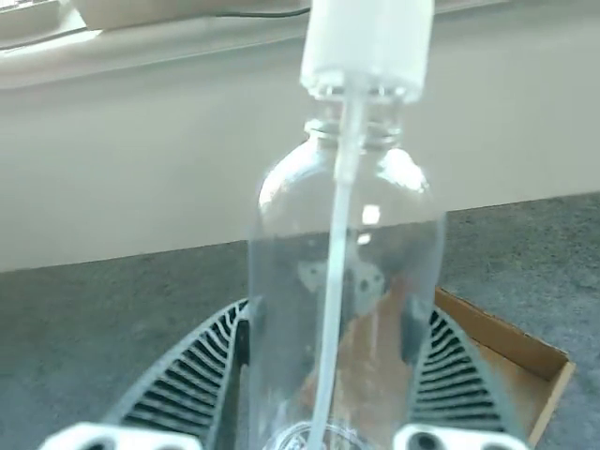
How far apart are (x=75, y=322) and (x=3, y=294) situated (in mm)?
141

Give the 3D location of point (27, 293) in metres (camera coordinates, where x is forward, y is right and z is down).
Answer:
(0.540, -0.362, 0.087)

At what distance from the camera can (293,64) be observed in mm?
384

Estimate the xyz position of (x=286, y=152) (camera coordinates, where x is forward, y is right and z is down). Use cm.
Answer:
(45.0, -2.7, -7.8)

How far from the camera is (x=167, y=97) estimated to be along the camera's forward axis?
40.5cm

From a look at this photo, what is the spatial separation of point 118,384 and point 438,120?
413 millimetres

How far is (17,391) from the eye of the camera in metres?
0.43

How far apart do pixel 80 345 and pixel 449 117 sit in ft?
1.51

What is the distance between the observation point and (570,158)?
463 millimetres

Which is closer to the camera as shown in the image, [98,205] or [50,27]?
[50,27]

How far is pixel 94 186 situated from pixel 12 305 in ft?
0.66

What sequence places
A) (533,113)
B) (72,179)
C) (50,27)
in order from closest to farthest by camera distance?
(50,27)
(533,113)
(72,179)

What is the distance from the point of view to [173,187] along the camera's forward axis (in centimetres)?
48.1

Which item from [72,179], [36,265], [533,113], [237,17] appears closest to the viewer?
[237,17]

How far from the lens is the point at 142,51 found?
13.81 inches

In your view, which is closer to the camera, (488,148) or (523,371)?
(523,371)

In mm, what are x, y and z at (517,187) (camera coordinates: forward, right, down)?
(489, 236, -43)

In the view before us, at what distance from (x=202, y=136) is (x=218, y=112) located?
0.04 meters

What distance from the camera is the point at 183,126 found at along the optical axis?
428 millimetres

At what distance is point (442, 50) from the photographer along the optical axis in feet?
1.24

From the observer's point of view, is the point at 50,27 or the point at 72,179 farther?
the point at 72,179

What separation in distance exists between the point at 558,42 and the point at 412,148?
157 mm

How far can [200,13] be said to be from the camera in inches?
13.00
